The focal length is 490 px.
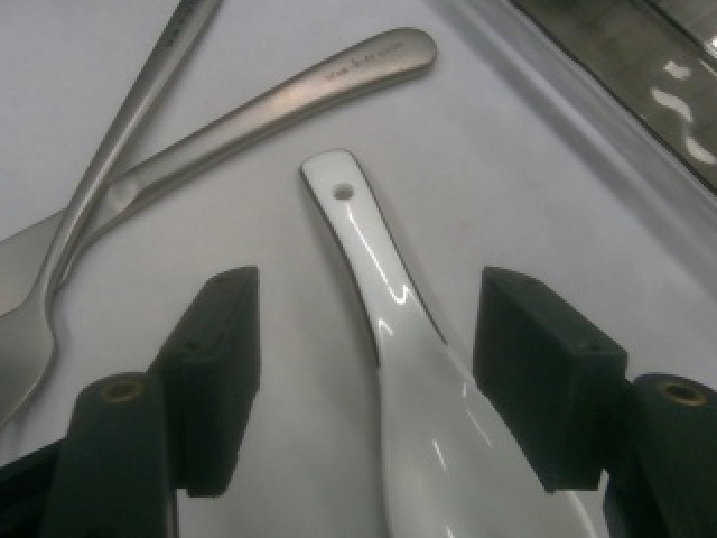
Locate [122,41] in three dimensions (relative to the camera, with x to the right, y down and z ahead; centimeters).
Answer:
(-8.3, -8.0, 16.5)

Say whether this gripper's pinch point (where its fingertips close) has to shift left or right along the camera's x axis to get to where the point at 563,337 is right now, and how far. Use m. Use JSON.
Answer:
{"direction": "right", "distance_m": 0.030}

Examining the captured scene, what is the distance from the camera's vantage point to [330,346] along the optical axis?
0.14 meters

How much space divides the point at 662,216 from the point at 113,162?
17.0 cm

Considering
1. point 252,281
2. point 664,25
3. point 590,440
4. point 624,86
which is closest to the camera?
point 590,440

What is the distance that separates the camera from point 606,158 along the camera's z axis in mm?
158

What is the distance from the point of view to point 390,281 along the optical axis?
14.2 cm

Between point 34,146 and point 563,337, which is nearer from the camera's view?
point 563,337

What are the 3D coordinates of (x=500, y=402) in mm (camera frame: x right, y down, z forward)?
(26, 24, 90)

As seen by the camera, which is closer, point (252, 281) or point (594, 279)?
point (252, 281)

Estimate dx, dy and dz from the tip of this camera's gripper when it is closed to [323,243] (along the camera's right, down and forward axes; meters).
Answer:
(-0.011, -0.014, 0.033)

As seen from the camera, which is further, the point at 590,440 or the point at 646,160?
the point at 646,160

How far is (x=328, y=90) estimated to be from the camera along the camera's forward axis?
15.9cm

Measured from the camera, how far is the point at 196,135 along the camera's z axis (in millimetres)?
152

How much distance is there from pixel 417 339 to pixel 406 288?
1.5 cm

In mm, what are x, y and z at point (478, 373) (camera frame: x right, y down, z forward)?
(24, 21, 99)

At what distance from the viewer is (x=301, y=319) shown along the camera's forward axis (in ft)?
0.45

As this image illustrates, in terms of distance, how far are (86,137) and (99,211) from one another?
29 mm

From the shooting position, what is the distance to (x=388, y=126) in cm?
15.8

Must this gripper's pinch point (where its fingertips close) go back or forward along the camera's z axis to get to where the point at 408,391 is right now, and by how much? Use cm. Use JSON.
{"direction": "forward", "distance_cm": 1.9}

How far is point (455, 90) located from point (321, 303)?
0.09m

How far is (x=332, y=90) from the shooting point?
15.9cm

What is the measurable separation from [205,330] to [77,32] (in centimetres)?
15.1

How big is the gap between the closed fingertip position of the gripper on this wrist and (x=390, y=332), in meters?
0.03

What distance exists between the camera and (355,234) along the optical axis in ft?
0.48

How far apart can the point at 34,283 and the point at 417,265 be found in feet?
0.37

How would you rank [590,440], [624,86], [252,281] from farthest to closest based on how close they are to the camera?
[624,86], [252,281], [590,440]
